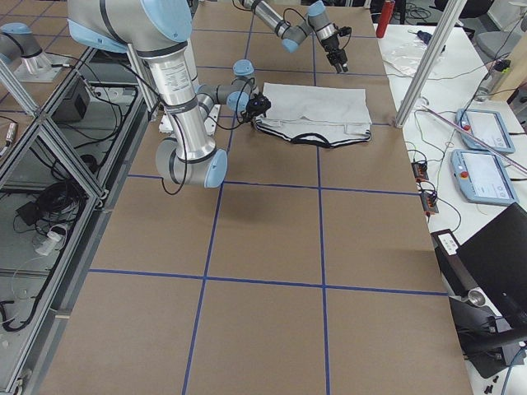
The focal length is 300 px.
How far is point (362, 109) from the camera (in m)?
1.49
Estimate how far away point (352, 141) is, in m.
1.38
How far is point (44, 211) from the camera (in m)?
1.98
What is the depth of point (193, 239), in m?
1.10
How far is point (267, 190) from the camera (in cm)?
122.9
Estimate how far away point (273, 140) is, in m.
1.39
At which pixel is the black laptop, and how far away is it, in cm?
(496, 257), 87.1 cm
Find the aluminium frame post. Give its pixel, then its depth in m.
(452, 13), 1.015 m
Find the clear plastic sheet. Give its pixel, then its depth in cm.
(407, 55), 197.1 cm
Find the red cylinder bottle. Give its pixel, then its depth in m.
(386, 14), 1.982 m
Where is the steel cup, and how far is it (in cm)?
(477, 296), 105.9 cm
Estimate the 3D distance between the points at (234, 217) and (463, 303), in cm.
85.3
